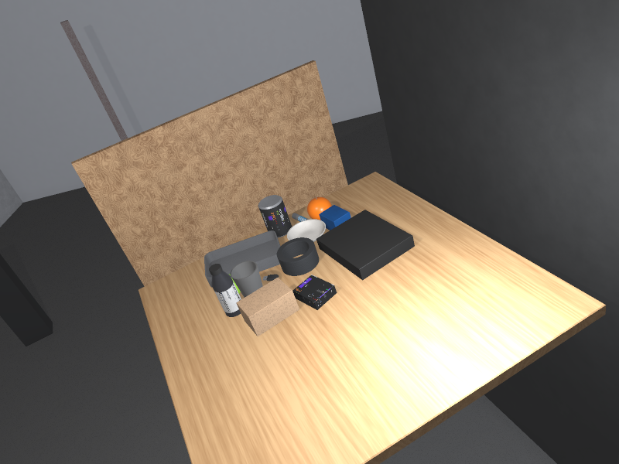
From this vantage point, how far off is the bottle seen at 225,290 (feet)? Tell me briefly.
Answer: About 4.0 ft.
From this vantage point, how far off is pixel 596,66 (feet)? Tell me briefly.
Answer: About 2.8 ft.
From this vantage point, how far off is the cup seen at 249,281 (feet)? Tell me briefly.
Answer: About 4.0 ft.
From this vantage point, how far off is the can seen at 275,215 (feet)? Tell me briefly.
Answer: About 4.8 ft.
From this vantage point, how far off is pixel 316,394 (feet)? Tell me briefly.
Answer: About 3.3 ft.
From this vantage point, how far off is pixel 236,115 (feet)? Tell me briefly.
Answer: About 5.6 ft.
